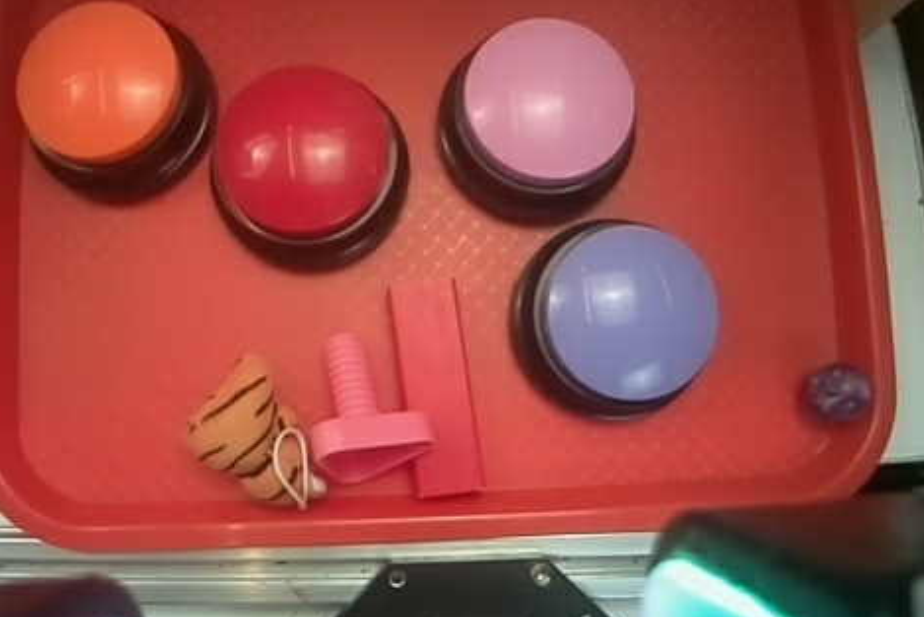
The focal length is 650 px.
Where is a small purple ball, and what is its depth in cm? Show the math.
Pixel: (832, 393)
Edge pixels: (802, 394), (871, 394)
Size in the image = 871 - 802 = 69 px
Actual size ≈ 2.8 cm
Distance from the camera = focal length * actual size / size in the image = 650 * 2.8 / 69 = 26.4 cm
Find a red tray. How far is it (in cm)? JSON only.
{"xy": [792, 138], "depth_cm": 29.3}
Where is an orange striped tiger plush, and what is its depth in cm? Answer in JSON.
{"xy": [245, 428], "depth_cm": 24.2}
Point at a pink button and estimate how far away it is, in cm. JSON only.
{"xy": [542, 105], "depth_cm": 25.3}
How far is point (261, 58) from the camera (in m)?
0.285
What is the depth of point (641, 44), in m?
0.291
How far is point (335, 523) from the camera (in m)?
0.264
